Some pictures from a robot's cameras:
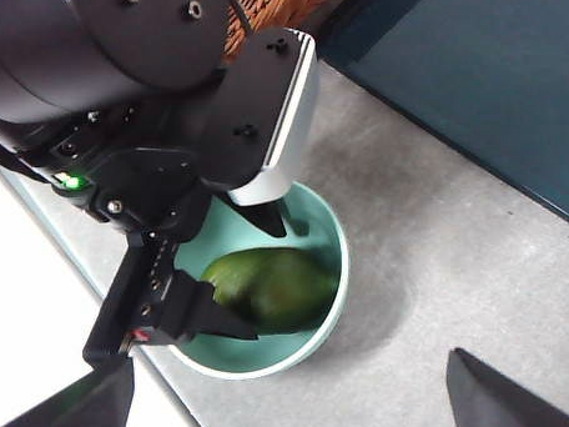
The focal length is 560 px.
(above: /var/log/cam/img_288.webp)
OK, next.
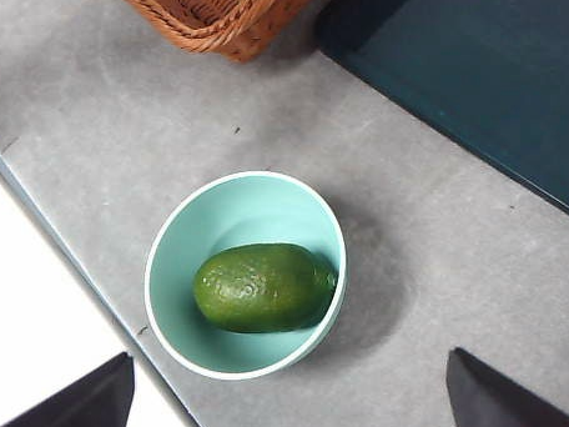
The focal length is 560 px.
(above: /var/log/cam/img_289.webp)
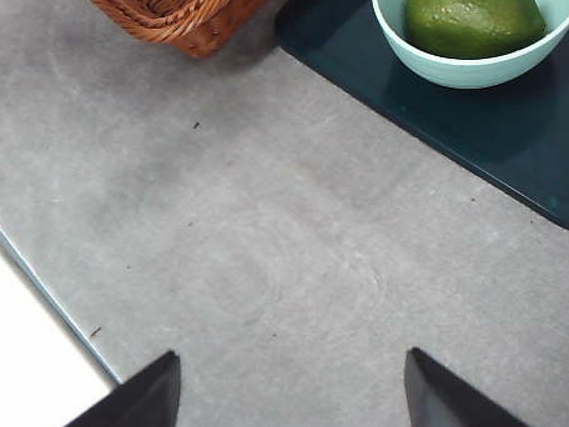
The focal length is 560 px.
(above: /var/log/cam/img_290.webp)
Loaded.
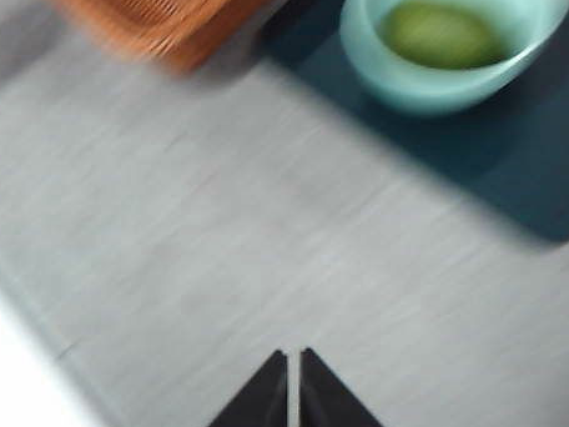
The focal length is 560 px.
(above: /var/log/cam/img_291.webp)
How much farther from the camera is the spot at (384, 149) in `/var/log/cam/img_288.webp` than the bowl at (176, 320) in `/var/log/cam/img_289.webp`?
58 millimetres

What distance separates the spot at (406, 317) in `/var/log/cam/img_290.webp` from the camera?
316 millimetres

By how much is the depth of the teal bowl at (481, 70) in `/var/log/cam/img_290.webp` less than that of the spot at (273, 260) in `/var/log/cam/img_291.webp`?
48 millimetres

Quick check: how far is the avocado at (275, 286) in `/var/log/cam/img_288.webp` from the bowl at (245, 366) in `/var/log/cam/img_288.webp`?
48 millimetres

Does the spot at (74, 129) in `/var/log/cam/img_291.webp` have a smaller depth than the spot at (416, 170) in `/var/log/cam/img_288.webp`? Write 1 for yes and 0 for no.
0

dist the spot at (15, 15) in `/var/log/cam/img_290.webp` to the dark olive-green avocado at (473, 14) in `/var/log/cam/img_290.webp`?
391 millimetres

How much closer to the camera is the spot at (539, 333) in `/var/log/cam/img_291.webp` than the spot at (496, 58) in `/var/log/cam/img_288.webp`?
74 millimetres

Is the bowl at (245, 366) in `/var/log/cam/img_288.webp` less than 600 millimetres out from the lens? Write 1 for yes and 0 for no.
1

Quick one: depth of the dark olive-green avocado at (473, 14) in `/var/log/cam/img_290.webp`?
327 millimetres

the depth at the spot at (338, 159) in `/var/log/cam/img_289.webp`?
382 millimetres

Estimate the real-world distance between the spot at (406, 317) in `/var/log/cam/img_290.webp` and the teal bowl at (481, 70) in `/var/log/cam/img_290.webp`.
143 millimetres

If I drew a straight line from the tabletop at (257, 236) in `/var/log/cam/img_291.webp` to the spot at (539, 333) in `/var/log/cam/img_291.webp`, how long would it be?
177 millimetres

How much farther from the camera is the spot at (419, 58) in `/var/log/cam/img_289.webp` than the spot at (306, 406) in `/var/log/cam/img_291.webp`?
288 millimetres

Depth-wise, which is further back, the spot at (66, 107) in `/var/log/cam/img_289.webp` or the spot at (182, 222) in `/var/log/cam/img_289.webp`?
the spot at (66, 107) in `/var/log/cam/img_289.webp`

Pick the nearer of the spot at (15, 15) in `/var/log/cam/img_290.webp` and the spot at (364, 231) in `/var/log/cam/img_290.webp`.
the spot at (364, 231) in `/var/log/cam/img_290.webp`

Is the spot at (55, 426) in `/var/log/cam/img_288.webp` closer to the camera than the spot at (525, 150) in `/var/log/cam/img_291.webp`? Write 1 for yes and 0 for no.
1

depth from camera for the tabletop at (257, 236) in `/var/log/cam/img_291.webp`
368 millimetres

